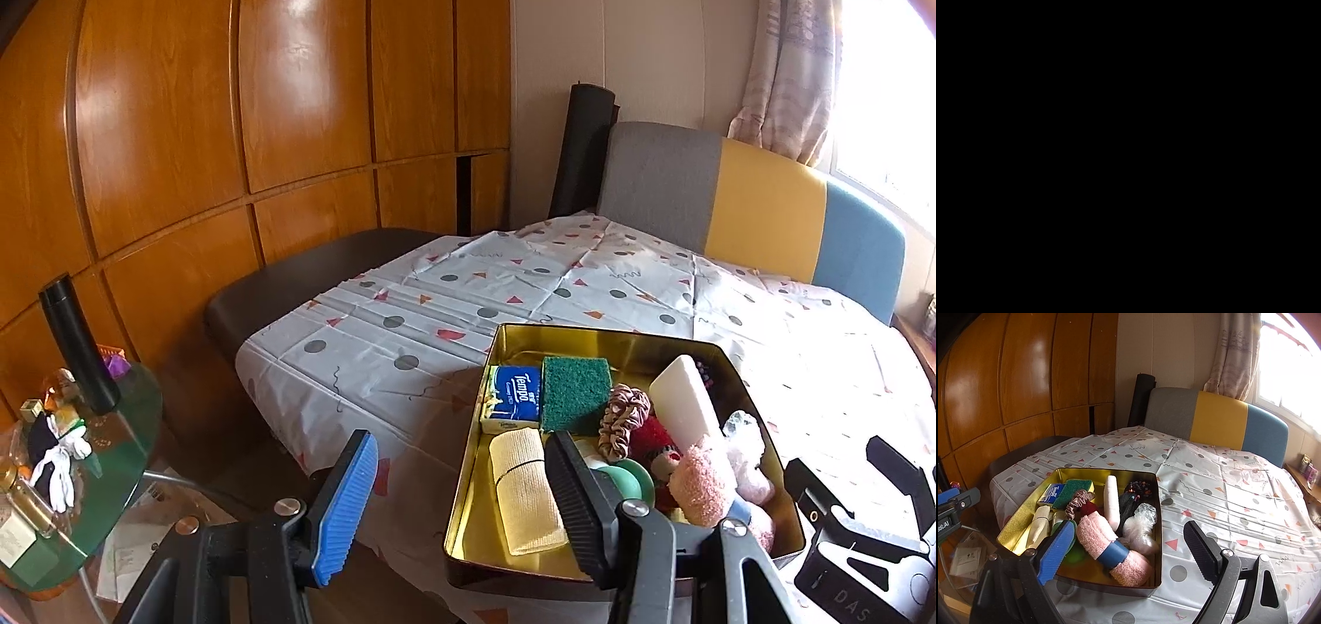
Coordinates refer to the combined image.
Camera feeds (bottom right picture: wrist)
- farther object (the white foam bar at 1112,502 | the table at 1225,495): table
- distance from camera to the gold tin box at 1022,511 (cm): 24.6
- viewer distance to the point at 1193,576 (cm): 19.1
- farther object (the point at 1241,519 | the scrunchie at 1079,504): point at 1241,519
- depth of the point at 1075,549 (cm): 23.0
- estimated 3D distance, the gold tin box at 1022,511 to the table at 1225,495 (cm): 54.4
